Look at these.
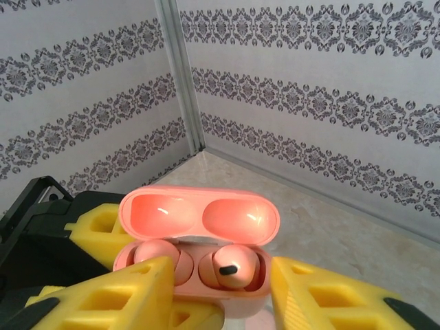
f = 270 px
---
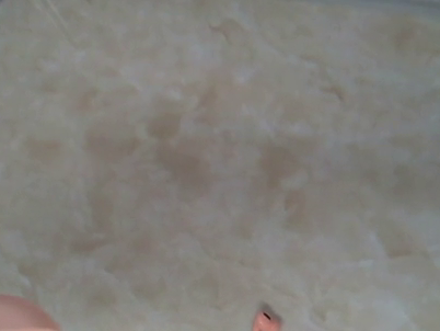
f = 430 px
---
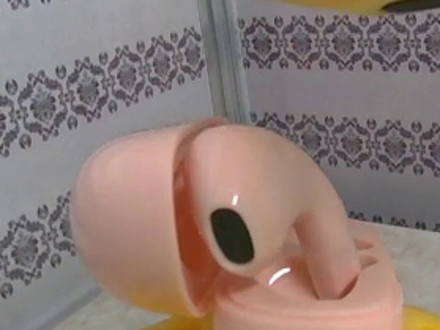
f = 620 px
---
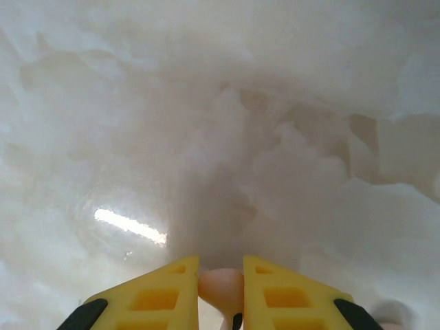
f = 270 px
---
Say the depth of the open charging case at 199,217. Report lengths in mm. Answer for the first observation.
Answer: 101mm
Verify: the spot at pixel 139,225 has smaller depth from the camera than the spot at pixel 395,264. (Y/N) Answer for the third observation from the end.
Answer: N
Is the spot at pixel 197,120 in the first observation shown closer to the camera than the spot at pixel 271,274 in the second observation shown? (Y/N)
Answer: N
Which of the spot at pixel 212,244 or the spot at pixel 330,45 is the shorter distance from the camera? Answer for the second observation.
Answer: the spot at pixel 212,244
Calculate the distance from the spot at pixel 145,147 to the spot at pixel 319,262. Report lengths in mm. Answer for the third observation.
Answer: 22mm
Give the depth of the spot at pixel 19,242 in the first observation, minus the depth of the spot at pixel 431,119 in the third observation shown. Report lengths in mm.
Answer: -610mm
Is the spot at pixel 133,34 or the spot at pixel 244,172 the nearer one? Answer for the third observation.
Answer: the spot at pixel 244,172
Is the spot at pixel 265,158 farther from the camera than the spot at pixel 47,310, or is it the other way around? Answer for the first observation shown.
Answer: the spot at pixel 265,158
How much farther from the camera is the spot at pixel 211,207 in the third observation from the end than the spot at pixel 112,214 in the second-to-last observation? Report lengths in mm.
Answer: 344mm
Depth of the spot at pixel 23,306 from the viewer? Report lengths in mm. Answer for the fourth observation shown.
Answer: 110mm
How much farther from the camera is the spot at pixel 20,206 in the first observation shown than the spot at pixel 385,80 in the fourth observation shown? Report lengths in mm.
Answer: 42mm
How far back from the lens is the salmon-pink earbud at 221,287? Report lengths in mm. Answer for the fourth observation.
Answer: 84mm
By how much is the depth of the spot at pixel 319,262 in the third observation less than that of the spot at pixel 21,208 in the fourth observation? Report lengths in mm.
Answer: 33mm
